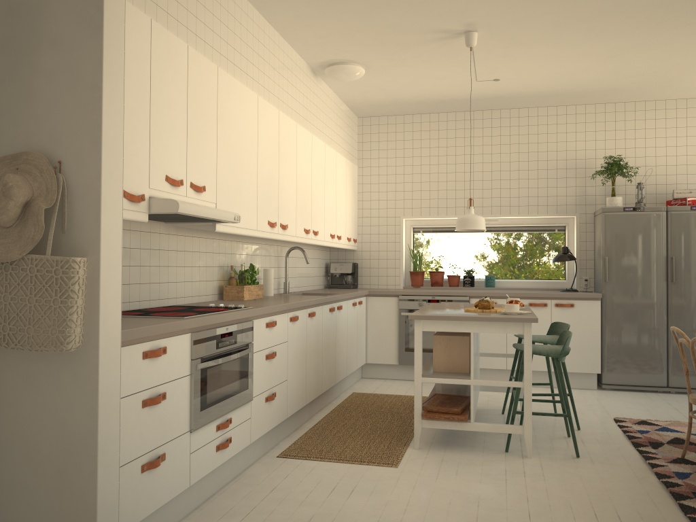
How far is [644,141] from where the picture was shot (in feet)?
20.3

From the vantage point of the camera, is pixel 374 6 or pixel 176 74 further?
pixel 374 6

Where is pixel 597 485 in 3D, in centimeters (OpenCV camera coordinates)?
(134, 123, 324)

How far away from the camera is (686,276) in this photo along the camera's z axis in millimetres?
5609

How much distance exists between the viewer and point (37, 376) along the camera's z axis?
209cm

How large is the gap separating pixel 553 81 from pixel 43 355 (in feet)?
16.3

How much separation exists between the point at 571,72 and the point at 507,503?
12.7 ft

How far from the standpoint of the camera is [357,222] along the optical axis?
6922 millimetres

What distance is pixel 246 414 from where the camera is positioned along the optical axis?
3331 mm

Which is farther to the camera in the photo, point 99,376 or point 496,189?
point 496,189

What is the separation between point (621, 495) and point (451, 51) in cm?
339

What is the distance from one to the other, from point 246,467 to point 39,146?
7.09ft

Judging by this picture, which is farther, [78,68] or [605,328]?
[605,328]

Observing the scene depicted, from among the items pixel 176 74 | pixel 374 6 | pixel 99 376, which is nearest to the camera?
pixel 99 376

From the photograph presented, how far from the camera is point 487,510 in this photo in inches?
114

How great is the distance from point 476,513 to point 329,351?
89.2 inches

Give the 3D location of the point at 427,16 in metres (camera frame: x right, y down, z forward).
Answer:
(0.55, -1.65, 4.16)

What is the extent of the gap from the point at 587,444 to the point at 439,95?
358 cm

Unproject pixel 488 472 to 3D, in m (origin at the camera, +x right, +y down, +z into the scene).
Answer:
(0.80, 1.23, 3.45)

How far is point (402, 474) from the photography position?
3.39 meters

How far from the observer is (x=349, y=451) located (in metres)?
3.80

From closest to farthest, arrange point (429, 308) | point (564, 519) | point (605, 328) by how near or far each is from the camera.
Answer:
point (564, 519)
point (429, 308)
point (605, 328)

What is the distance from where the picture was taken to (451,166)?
21.9ft
